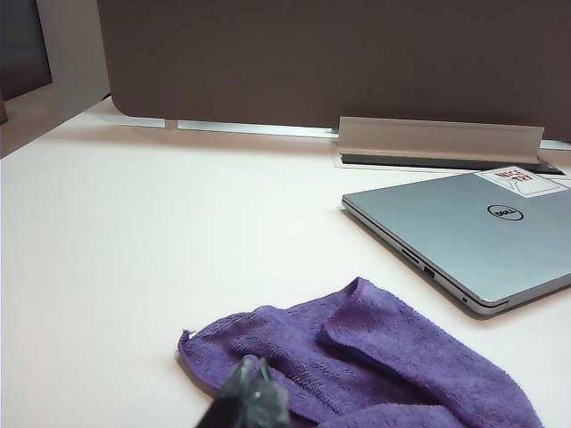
How far is the laptop at pixel x=486, y=232 in front of your fingers, counting only the direction they point? 0.319 metres
In which direction and by how much should the end effector translate sideways to align with the laptop at pixel x=486, y=232? 0.219 metres right
Relative to my fingertips, how far to the side is the fuzzy purple rag at pixel x=358, y=360? 0.055 metres right
How far ahead of your fingertips is the fuzzy purple rag at pixel x=358, y=360, counting only the way the gripper faces? 0.142 metres
